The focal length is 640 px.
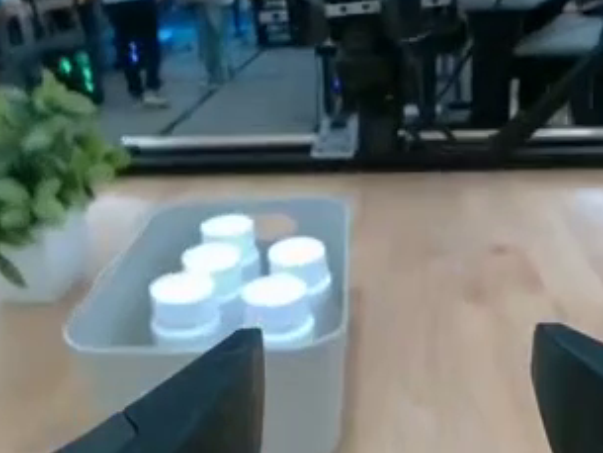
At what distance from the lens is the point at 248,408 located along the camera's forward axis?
0.299 ft

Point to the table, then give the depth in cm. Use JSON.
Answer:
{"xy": [439, 307], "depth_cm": 46.6}

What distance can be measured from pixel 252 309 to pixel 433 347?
0.460 feet

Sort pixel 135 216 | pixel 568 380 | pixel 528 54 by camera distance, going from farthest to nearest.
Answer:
pixel 528 54, pixel 135 216, pixel 568 380

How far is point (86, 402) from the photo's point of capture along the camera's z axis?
39.4 centimetres

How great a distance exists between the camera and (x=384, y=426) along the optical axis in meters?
0.355

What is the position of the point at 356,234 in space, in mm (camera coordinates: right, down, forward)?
(52, 7, 596)

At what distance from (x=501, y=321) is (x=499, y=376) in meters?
0.064

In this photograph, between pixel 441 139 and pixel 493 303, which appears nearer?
pixel 493 303

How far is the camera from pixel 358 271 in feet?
1.732

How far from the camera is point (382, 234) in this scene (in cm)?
59.2

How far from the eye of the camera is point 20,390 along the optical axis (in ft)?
1.343

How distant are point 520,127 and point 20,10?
3937mm

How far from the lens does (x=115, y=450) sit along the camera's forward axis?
0.066 meters

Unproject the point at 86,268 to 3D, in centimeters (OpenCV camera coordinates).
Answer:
(-18.5, 3.6, 56.3)

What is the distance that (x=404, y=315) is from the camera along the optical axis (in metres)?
0.460

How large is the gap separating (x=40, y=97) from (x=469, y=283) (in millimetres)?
347

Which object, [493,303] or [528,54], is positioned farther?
[528,54]
